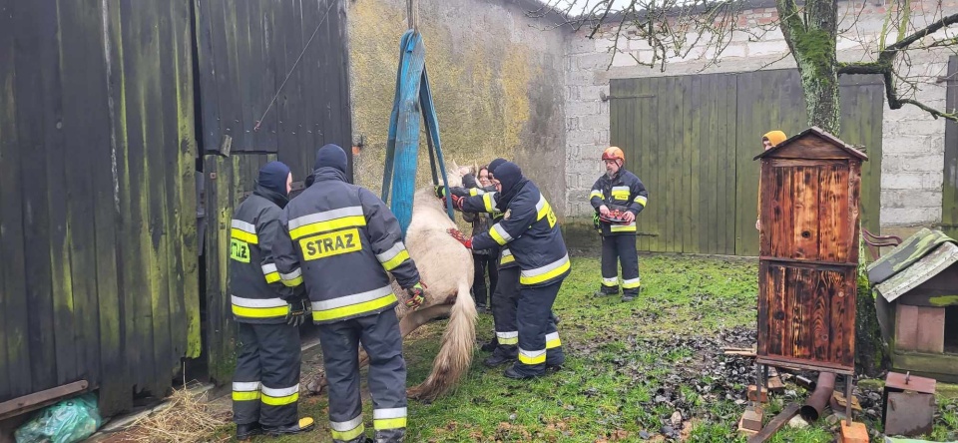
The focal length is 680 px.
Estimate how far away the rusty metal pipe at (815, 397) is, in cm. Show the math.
Endpoints: (832, 373), (806, 421)
Physical span ≈ 34.3 cm
Apparent span = √((832 − 806)² + (421 − 373)²) = 55 px
Distance from the camera = focal length × physical span / apparent span = 680 × 34.3 / 55 = 424.1 cm
